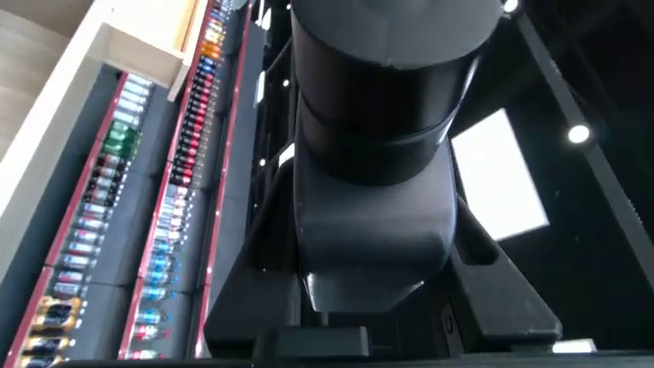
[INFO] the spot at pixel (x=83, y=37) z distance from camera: 57.5 centimetres.
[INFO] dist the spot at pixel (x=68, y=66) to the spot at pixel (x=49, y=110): 9.5 centimetres.
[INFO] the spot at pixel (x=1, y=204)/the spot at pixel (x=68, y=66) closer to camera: The spot at pixel (x=1, y=204).
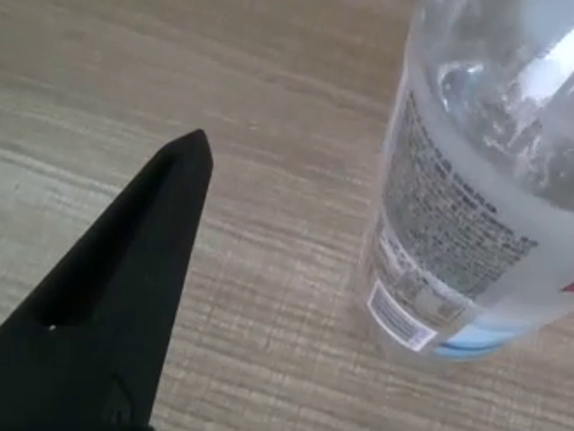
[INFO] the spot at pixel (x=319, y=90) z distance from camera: 25.0 centimetres.
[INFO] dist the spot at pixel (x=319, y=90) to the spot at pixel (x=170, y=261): 16.3 centimetres.
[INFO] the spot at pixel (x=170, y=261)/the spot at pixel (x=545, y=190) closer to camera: The spot at pixel (x=545, y=190).
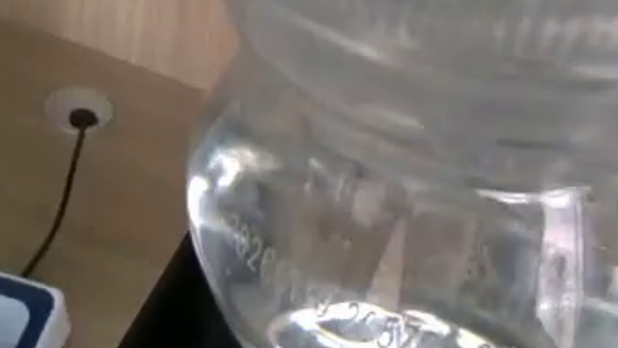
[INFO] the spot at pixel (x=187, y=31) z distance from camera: 55.6 centimetres.
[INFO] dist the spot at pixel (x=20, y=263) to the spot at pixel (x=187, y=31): 24.5 centimetres.
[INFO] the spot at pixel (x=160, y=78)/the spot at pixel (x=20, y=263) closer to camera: The spot at pixel (x=20, y=263).
